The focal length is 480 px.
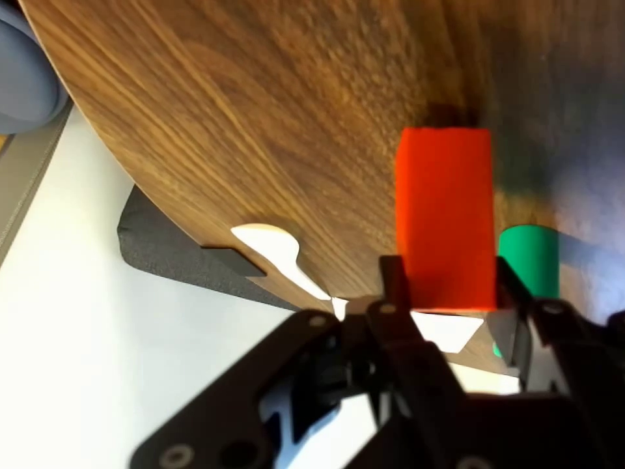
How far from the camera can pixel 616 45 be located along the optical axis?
0.13m

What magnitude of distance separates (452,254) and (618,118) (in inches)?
2.91

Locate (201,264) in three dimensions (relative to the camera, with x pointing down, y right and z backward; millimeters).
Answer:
(89, -328, -1459)

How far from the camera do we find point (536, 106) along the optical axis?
157 millimetres

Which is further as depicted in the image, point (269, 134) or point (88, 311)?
point (88, 311)

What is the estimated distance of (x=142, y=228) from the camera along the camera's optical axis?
141.1cm

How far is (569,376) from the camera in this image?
0.09m

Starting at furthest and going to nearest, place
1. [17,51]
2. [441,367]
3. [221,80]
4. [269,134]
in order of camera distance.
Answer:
[17,51]
[269,134]
[221,80]
[441,367]

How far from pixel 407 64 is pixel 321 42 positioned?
2.8 centimetres

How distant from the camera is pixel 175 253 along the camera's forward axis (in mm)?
1450

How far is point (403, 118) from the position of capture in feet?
0.58

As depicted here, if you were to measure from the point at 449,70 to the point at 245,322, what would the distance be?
4.898 feet

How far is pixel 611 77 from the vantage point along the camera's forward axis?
0.459ft

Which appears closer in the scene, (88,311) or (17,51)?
(17,51)

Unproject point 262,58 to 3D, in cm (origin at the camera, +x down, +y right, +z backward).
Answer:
(-6.0, -1.7, -16.5)

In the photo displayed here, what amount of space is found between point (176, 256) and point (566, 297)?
1.29 m

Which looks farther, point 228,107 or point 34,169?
point 34,169

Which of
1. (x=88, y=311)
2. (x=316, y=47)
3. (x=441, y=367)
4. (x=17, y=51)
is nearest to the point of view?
(x=441, y=367)

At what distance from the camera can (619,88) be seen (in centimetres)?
14.3

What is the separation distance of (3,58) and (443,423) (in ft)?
5.08

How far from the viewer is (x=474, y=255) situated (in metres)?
0.15

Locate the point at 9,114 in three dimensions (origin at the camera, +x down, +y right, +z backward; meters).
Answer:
(-0.355, -0.895, -1.511)

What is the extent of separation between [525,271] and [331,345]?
140 mm
